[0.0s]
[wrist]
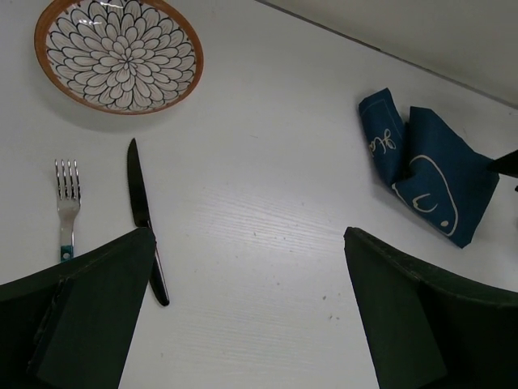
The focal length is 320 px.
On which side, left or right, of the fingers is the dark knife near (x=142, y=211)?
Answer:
left
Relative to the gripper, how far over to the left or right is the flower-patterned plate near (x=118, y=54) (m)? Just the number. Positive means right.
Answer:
-0.191
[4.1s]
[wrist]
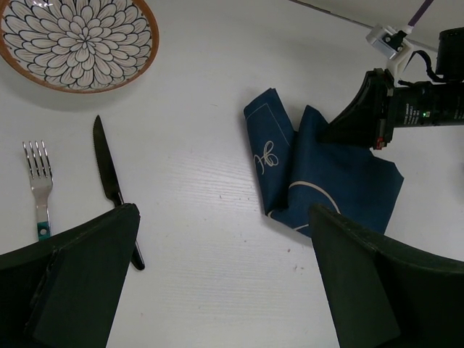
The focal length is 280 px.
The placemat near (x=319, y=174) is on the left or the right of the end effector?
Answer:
right
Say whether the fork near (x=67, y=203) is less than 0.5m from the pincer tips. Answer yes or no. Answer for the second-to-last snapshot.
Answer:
yes
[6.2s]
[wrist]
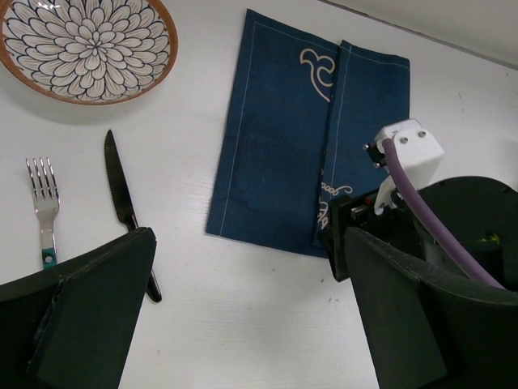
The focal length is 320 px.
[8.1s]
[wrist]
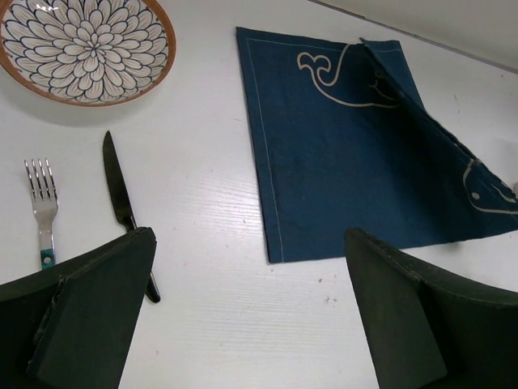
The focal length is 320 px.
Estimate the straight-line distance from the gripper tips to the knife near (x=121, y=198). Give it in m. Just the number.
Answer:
0.275
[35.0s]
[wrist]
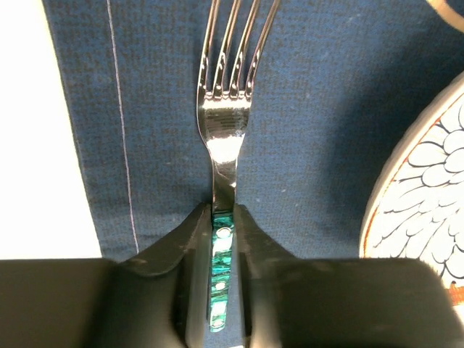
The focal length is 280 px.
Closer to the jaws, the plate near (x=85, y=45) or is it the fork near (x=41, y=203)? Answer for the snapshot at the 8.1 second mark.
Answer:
fork
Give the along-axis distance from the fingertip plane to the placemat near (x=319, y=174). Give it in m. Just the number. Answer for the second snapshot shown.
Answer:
0.198
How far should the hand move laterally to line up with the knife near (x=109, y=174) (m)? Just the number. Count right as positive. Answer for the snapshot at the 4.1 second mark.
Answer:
-0.158
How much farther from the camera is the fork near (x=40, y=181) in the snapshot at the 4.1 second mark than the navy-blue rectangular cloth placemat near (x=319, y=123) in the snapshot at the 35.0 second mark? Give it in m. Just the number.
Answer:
0.209
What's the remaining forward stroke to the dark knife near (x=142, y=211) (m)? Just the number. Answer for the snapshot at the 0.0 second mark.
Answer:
0.152
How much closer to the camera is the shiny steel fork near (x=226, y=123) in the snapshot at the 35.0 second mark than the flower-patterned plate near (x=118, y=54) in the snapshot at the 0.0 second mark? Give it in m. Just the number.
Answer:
0.312
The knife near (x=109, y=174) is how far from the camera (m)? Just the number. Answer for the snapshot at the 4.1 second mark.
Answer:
0.371
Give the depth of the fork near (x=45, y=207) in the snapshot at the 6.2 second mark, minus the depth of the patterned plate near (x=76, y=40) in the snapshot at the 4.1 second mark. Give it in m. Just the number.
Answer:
-0.055
